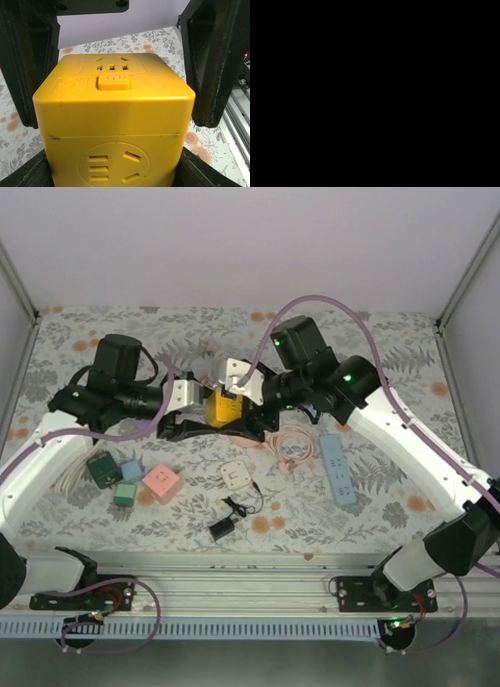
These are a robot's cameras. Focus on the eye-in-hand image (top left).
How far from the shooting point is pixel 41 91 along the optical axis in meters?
0.060

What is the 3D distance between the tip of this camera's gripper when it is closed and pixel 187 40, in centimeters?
7.6

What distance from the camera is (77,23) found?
0.686 metres

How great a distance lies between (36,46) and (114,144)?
0.075m

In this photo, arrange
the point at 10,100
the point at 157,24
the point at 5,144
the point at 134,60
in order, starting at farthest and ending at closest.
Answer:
the point at 157,24
the point at 10,100
the point at 5,144
the point at 134,60

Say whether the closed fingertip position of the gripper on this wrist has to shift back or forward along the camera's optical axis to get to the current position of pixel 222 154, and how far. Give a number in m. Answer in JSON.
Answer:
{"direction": "forward", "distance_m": 0.248}

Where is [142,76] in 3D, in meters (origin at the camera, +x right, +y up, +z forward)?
(0.007, 0.008, 0.075)

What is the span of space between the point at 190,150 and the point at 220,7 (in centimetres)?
34.1

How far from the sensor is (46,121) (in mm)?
59

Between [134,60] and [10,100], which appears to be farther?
[10,100]

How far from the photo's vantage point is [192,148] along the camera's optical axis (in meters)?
0.358

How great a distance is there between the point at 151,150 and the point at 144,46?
0.580 metres

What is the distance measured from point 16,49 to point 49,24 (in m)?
0.043

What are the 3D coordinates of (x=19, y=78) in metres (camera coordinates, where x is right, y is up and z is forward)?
(-0.045, 0.007, 0.068)

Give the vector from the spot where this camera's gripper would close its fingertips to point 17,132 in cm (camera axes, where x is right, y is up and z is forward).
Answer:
(-30.0, -7.9, 35.9)

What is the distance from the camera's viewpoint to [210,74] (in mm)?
71

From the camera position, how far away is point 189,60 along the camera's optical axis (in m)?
0.096

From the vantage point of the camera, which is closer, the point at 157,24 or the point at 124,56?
the point at 124,56

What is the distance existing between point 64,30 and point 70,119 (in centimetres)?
74.4

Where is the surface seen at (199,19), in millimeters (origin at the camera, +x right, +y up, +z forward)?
(40, 40, 94)

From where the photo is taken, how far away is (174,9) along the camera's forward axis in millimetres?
685

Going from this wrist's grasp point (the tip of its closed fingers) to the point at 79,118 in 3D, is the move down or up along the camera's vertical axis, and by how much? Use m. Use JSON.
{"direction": "up", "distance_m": 0.025}

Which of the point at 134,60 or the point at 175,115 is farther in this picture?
the point at 134,60

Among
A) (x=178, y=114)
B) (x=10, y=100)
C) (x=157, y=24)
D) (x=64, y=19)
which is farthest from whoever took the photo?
(x=157, y=24)

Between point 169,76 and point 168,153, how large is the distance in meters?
0.032

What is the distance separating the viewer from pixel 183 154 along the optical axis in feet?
0.258

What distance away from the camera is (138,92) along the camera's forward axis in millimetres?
62
